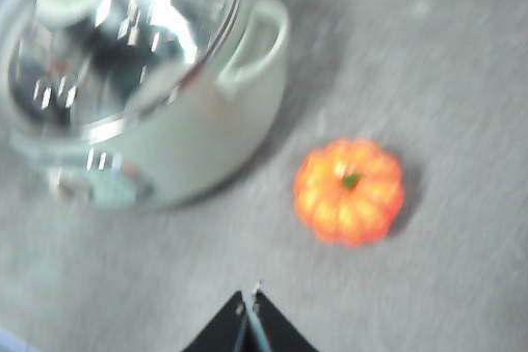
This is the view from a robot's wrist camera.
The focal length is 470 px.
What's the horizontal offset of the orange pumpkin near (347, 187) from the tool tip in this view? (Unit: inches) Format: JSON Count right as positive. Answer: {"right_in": 2.9}
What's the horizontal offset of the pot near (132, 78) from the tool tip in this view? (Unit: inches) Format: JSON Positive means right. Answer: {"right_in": -4.8}
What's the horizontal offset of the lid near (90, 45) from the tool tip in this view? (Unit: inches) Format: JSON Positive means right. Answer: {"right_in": -6.1}
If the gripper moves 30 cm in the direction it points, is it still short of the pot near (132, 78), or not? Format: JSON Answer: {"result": true}
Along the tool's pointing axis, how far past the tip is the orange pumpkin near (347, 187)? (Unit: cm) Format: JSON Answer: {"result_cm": 21.0}
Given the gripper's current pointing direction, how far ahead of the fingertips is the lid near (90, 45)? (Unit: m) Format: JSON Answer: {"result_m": 0.382}
